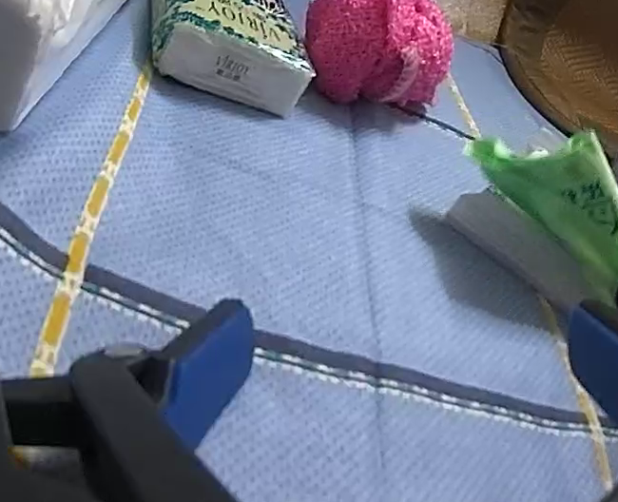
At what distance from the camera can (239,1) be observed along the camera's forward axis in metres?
0.251

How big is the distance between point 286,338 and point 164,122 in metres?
0.082

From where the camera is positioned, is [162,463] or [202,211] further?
[202,211]

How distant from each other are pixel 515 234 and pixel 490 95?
17.3 cm

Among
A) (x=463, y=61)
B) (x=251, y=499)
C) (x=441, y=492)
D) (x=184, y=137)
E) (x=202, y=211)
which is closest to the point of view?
(x=251, y=499)

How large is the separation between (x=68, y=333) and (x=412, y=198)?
0.151 metres

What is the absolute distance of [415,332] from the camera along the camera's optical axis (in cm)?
20.3

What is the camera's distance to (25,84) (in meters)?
0.164

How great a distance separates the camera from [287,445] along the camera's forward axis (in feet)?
0.510

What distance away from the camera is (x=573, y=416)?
206 mm

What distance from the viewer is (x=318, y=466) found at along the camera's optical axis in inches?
6.08

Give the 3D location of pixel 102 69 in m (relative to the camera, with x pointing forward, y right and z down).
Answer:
(0.212, -0.067, -0.055)

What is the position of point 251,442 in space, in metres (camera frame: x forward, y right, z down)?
(0.151, -0.013, 0.042)

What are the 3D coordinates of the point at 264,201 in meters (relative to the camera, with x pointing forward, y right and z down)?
(0.214, -0.013, -0.015)

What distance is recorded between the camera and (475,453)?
179 millimetres

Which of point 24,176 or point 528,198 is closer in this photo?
point 24,176

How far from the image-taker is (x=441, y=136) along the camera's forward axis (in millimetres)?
314

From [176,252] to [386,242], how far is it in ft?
0.255

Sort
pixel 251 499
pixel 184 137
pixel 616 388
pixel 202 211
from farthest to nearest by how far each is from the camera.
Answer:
pixel 184 137
pixel 202 211
pixel 251 499
pixel 616 388

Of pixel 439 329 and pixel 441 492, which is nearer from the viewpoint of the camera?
pixel 441 492

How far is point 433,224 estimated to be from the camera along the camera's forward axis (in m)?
0.254

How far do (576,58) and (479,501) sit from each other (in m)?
0.453

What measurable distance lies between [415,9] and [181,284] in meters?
0.167
